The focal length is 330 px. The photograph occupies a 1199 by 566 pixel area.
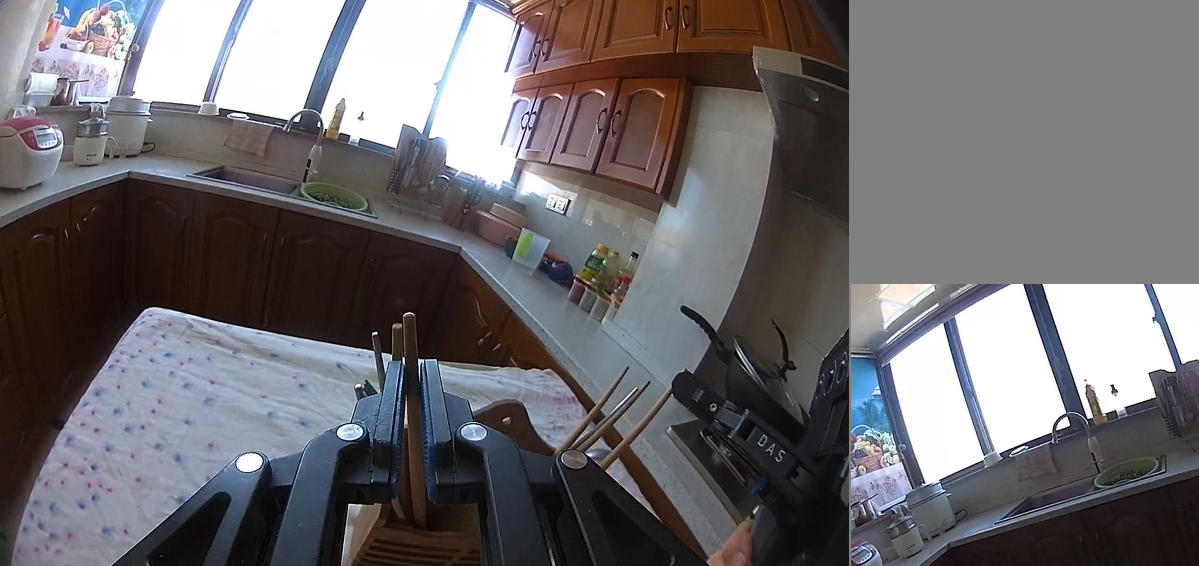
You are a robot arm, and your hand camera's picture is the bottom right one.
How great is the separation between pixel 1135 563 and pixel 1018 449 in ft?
3.671

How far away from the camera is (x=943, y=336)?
2.365 meters

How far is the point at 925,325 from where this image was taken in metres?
2.377

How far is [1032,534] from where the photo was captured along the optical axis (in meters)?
1.347

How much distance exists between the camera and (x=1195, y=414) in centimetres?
137.4

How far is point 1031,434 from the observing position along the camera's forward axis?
214.7 centimetres

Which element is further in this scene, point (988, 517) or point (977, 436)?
point (977, 436)

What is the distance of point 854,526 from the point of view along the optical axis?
168.8 centimetres

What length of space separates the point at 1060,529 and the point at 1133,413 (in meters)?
0.847

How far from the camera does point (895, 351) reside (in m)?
2.495

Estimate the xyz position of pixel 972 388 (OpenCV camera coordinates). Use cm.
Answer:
(-37.1, -26.4, 229.7)

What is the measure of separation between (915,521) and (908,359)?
4.250 ft

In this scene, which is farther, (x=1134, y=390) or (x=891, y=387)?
(x=891, y=387)

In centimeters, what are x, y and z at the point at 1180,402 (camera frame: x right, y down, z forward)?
(69.5, -12.7, 140.0)

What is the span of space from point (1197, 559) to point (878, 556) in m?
1.338

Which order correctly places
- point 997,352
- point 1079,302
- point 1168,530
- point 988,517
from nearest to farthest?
1. point 1168,530
2. point 988,517
3. point 1079,302
4. point 997,352

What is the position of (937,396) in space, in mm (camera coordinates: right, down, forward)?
(-652, -234, 2406)

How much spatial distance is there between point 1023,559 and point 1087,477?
0.595m

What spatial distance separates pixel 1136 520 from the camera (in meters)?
1.175

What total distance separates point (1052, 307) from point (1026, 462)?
0.993 m

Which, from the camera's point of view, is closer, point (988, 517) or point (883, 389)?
point (988, 517)

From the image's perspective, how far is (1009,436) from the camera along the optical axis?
2211mm

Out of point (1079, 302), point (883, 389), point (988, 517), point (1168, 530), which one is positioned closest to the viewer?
point (1168, 530)
